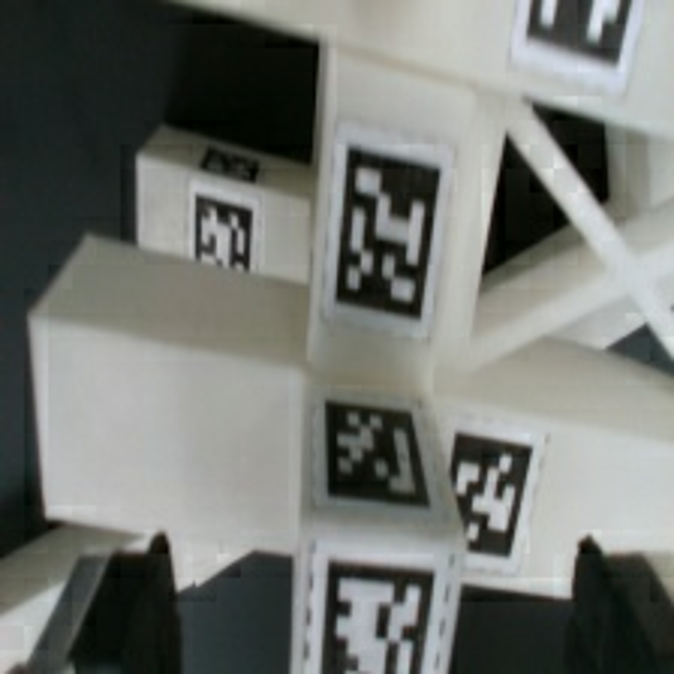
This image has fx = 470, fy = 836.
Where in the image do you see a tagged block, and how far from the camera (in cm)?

(377,227), 10.2 cm

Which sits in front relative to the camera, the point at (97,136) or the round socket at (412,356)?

Not visible.

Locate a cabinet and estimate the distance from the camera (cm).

No cabinet visible.

